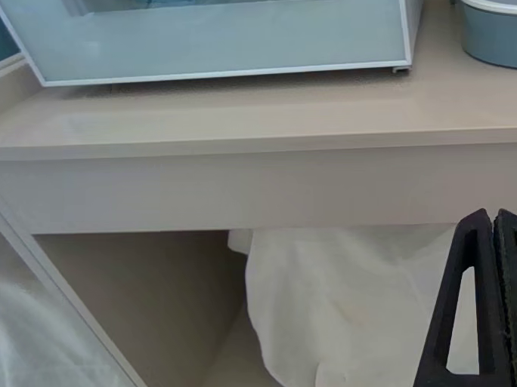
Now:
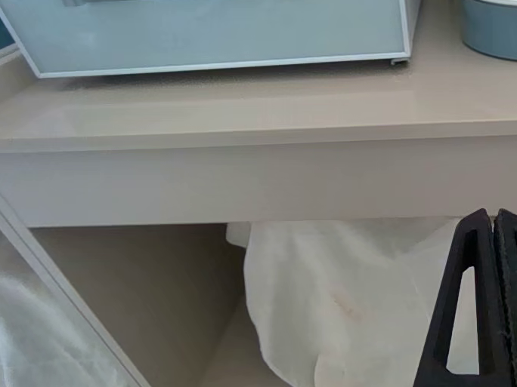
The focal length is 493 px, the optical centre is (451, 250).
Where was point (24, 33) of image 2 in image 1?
[30, 42]
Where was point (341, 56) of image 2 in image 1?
[343, 65]
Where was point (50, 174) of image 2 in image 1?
[54, 181]
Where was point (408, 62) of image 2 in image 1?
[410, 71]
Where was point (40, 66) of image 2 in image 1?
[45, 74]
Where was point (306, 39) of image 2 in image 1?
[308, 48]
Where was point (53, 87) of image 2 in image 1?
[58, 96]
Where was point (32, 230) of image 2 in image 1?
[35, 237]
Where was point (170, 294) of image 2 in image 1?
[172, 301]
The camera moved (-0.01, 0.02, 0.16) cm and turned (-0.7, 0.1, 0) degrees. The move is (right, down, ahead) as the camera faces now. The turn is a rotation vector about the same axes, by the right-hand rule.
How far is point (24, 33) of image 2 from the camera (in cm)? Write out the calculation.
Same point in image 1: (30, 42)
Lens distortion: small
Corrected for the turn = (30, 42) rotated by (0.7, -0.1, 0) degrees = (26, 35)
Shift in x = 26 - 24 = 2 px, too small to triangulate
Depth ≈ 46.2 cm
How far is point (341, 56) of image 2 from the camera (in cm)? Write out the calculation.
Same point in image 1: (343, 65)
Lens distortion: small
Corrected for the turn = (343, 65) rotated by (0.7, -0.1, 0) degrees = (342, 58)
Shift in y = 58 - 56 = 2 px, too small to triangulate
Depth ≈ 47.7 cm
